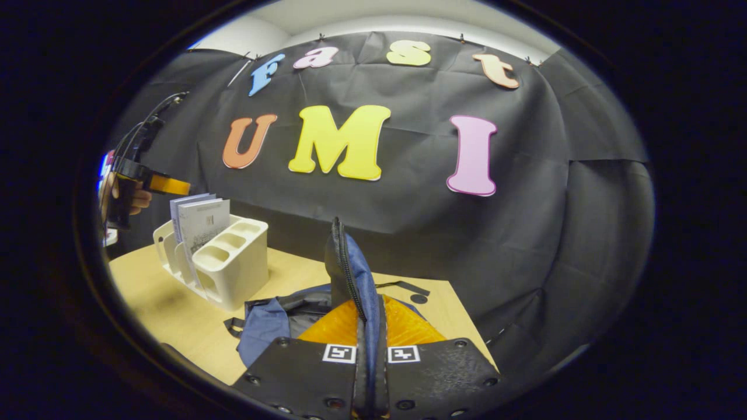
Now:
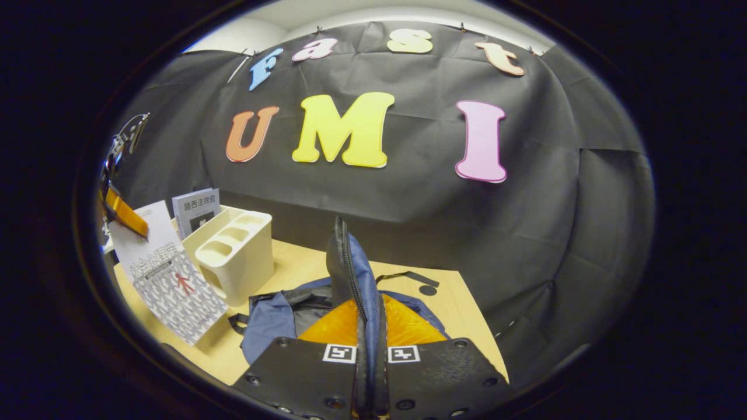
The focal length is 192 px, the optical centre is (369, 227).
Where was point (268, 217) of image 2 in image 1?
[264, 225]
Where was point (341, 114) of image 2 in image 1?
[338, 126]
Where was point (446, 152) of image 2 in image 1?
[438, 166]
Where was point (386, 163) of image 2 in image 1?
[379, 176]
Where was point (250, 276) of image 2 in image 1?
[245, 282]
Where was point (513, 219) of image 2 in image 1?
[502, 230]
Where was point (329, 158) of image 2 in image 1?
[325, 170]
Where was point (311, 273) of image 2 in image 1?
[305, 281]
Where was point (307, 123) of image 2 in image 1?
[305, 133]
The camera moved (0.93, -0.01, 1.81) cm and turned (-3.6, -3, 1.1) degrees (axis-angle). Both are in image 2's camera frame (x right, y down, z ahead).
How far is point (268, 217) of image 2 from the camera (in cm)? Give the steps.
Match in image 1: (264, 225)
Lens distortion: too large to triangulate
Depth ~ 46.8 cm
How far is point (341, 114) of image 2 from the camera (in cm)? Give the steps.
Match in image 1: (338, 126)
Lens distortion: too large to triangulate
Depth ~ 54.8 cm
